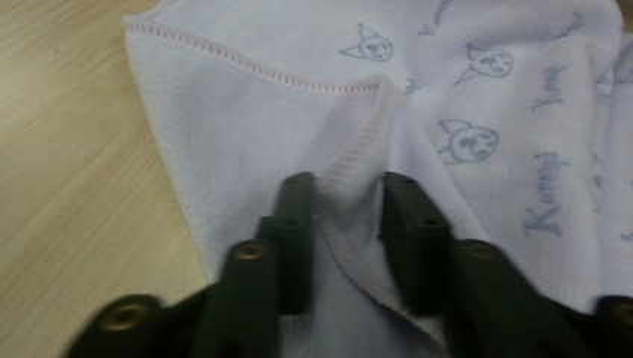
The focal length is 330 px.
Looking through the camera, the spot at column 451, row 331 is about 0.07 m away.
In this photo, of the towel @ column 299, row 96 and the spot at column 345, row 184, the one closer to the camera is the spot at column 345, row 184.
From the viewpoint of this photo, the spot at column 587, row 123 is 0.11 m away.
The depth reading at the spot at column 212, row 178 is 0.10 m.
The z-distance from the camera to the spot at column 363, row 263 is 0.09 m.
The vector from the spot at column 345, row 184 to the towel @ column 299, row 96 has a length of 0.05 m.
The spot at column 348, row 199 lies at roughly 0.10 m from the camera.
